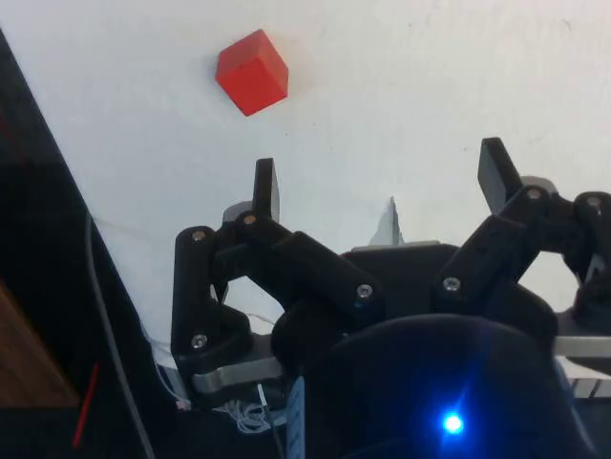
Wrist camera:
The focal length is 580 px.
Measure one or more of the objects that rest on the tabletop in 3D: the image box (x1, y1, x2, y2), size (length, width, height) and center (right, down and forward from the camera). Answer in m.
1. red cube: [216, 30, 288, 116]; [0.052, 0.051, 0.053]; [-0.048, -0.153, 0.559] m

